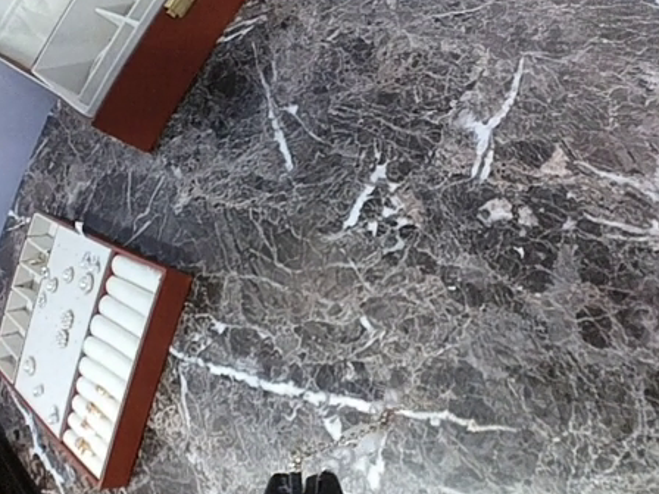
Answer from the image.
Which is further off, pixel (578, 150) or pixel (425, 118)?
Pixel (425, 118).
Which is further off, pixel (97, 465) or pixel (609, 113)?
Pixel (97, 465).
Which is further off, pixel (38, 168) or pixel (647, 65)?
Pixel (38, 168).
